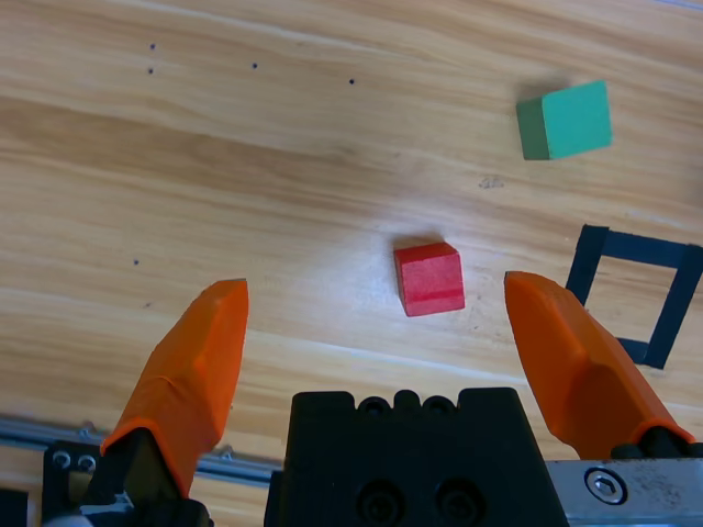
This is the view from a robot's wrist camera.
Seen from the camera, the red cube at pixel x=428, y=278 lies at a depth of 287 millimeters.
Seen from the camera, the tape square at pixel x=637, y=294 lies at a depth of 335 millimeters.
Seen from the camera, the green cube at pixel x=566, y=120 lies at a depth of 265 millimeters.
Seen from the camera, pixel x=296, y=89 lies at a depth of 297 millimeters.
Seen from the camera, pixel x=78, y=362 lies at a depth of 343 millimeters.
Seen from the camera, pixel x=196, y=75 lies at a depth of 294 millimeters.
